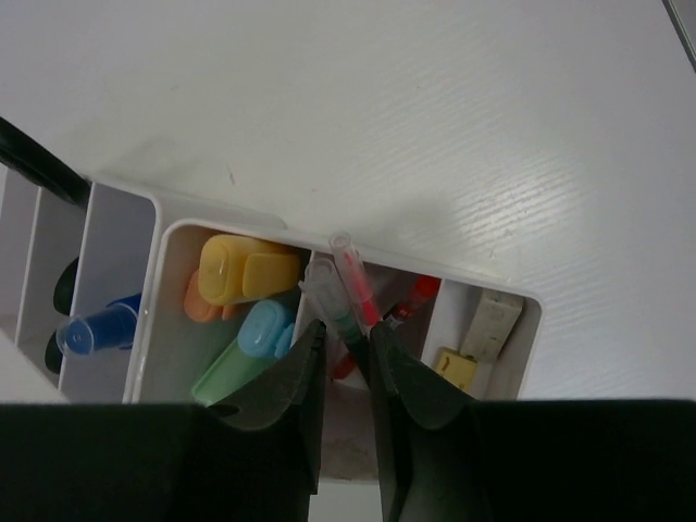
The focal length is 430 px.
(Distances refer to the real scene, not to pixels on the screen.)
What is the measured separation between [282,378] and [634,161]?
0.24 metres

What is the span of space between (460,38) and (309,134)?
106mm

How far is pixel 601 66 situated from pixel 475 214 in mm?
107

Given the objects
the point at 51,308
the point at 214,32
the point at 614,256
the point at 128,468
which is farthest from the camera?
the point at 214,32

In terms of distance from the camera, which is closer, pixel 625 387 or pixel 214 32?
pixel 625 387

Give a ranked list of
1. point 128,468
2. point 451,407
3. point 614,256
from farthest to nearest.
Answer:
point 614,256, point 451,407, point 128,468

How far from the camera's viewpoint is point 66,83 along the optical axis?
298 mm

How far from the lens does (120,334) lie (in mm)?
168

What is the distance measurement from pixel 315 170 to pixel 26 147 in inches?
6.02

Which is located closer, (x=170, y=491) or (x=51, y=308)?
(x=170, y=491)

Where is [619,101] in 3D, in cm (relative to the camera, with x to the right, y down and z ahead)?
(14.9, -9.1, 23.7)

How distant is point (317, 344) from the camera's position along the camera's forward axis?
12.5 cm

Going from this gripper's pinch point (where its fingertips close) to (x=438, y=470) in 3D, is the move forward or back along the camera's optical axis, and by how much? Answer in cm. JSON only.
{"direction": "back", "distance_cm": 9.1}

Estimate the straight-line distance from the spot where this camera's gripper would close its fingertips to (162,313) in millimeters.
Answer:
66

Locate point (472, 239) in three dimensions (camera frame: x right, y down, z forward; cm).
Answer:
(7.1, -1.4, 25.5)

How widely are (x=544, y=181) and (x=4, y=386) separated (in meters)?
0.41

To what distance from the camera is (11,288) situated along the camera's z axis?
23.8 cm

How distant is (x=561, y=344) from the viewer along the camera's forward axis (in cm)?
24.9

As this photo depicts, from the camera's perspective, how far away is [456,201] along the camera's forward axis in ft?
0.84

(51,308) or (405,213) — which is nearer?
(51,308)

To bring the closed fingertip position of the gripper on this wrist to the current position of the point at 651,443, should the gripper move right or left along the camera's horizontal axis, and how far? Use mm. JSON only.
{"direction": "right", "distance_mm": 25}

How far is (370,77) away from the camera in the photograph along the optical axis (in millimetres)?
260

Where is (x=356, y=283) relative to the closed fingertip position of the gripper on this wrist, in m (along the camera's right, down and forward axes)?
(0.003, -0.016, 0.011)

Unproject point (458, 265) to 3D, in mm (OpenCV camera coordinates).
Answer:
(63, 1, 257)

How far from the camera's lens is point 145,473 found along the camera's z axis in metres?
0.04

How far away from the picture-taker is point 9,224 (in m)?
0.23

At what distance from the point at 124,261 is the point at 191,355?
5.2 cm
